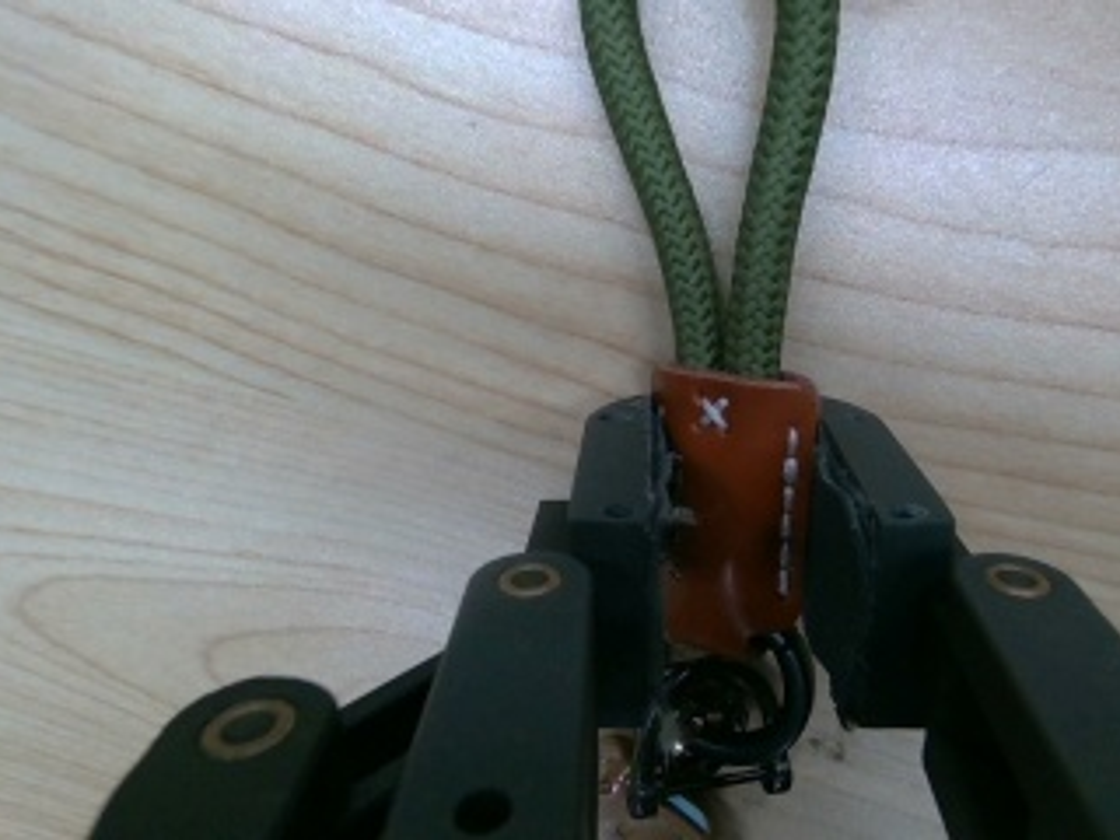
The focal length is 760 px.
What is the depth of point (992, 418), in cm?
10.8
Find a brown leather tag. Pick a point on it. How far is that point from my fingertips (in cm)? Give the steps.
Where the fingertips would meet: pixel (726, 463), depth ≈ 11.2 cm
Brown leather tag: pixel (736, 421), depth ≈ 8.2 cm
Ahead = object depth - fingertip depth = 8.2 - 11.2 = -3.0 cm
Right of the fingertips ≈ -0.1 cm
Down from the fingertips ≈ -0.6 cm
Distance = sqrt(ahead^2 + right^2 + down^2) = sqrt((-3.0)^2 + (-0.1)^2 + (-0.6)^2) = 3.1 cm
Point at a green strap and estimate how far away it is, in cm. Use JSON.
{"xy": [806, 47], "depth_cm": 7.7}
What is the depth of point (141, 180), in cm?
10.4
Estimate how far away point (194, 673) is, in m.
0.12
